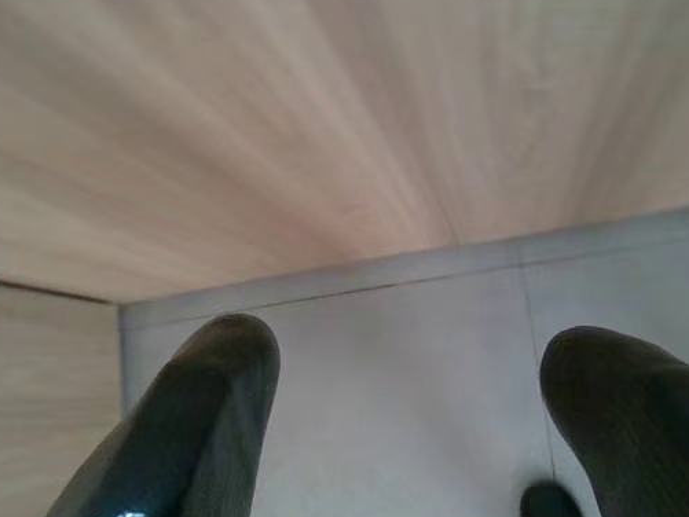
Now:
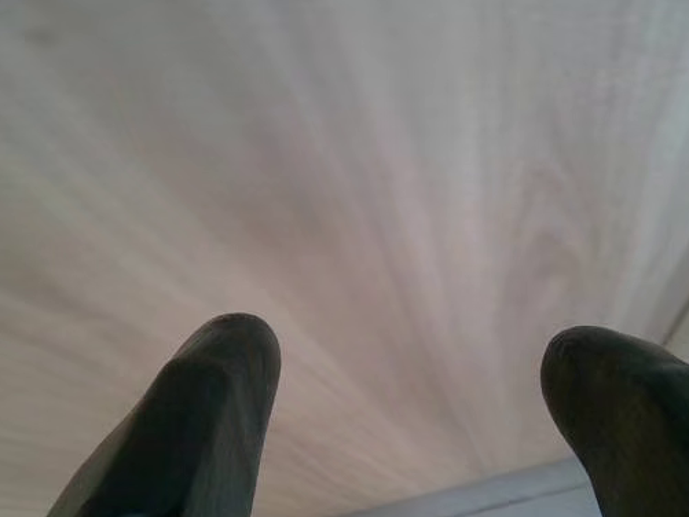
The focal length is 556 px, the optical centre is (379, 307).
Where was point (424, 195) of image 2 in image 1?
out of view
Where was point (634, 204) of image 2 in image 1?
out of view
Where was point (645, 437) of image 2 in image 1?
on the gripper
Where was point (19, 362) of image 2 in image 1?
out of view
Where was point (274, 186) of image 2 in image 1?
out of view
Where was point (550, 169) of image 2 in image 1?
out of view
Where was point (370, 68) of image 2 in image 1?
out of view
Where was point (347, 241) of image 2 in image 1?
out of view
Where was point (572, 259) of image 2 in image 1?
out of view
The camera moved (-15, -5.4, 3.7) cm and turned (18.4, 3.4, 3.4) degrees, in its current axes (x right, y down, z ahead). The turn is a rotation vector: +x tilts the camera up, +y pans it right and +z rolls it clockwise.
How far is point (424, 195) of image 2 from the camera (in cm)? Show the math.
Same point in image 1: out of view, so can't triangulate
Depth ≈ 15.4 cm
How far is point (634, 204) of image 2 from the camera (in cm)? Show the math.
Same point in image 1: out of view, so can't triangulate
Depth ≈ 18.0 cm
